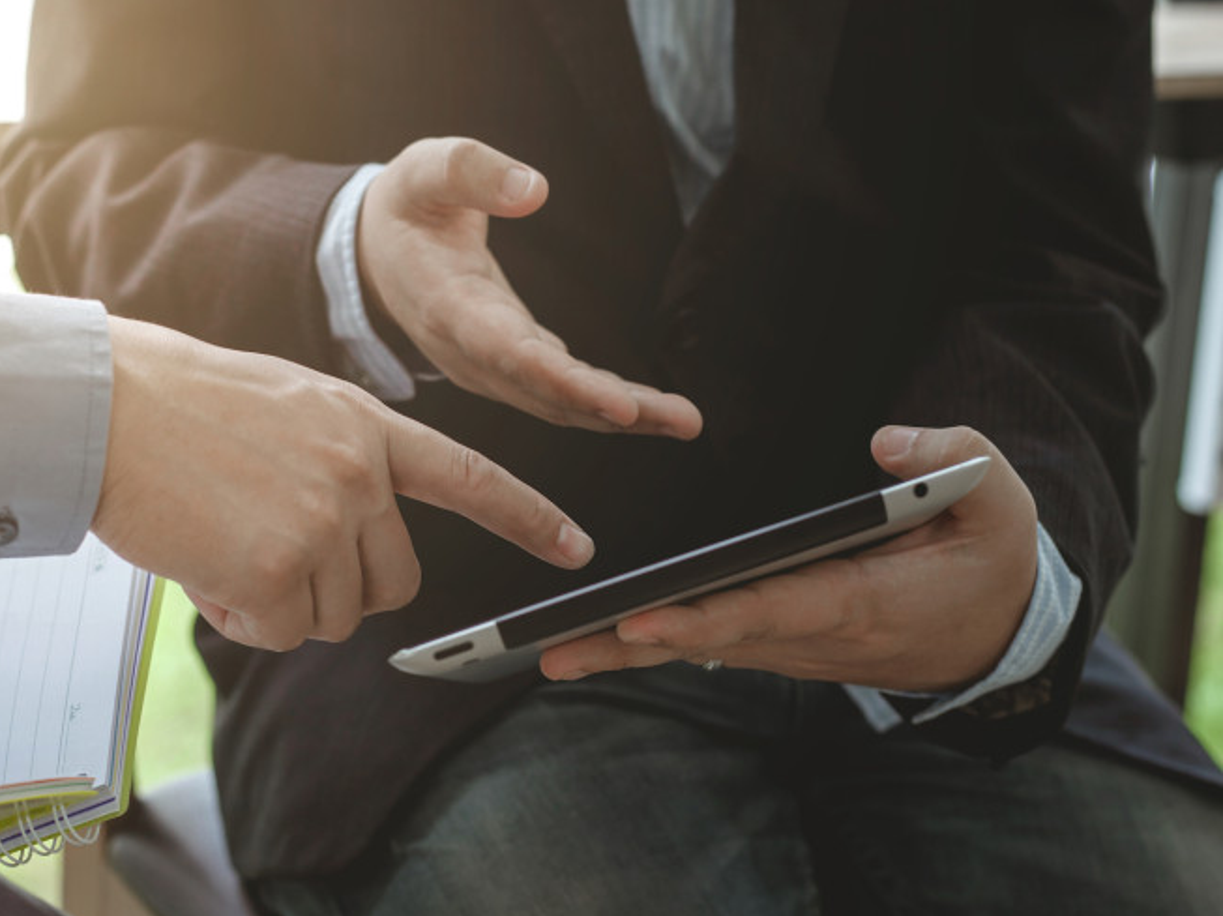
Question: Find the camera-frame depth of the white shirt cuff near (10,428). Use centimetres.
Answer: about 51 centimetres

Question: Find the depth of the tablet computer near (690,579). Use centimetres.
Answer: about 53 centimetres

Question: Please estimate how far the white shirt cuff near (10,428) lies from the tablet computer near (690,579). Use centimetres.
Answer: about 20 centimetres

